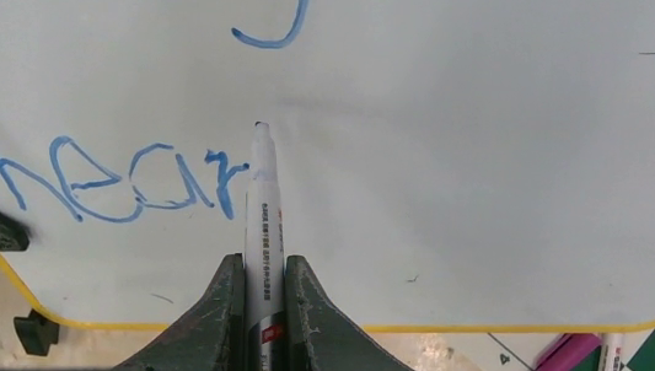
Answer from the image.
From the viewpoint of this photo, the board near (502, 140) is 19.9 centimetres away.
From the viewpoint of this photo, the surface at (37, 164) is 20.9 centimetres away.
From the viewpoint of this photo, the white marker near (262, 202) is 14.8 centimetres away.
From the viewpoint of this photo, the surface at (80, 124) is 19.4 centimetres away.
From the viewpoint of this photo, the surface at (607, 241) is 23.9 centimetres away.
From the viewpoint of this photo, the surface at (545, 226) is 23.3 centimetres away.
